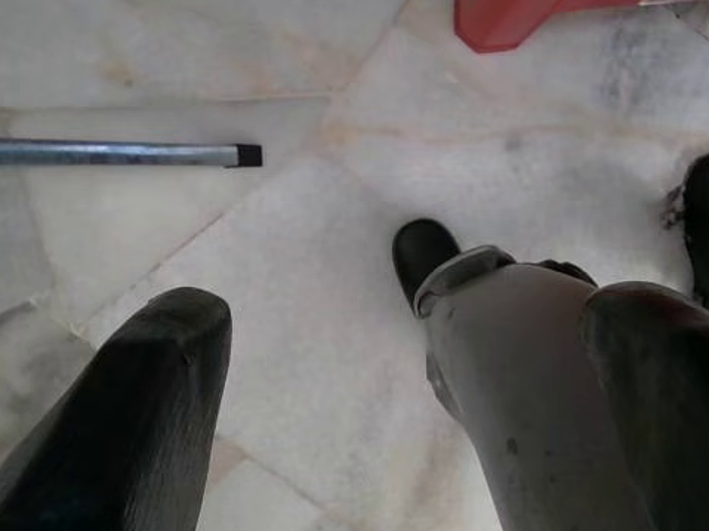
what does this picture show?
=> a downward view of a pale marble floor with two dark gripper fingers, a person's leg in light trousers and a dark shoe, a metal bar with a black tip, and part of a red object at the top.
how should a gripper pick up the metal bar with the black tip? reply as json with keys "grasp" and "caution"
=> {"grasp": "close the fingers across the narrow width of the bar", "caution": "check whether the end out of view is attached to something before lifting"}
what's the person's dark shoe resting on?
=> the dark shoe is on the pale marble floor.
At what distance from the camera does the marble floor at pixel 182,96 appear? Give it in cm. Leave out the unit.
=> 60.1
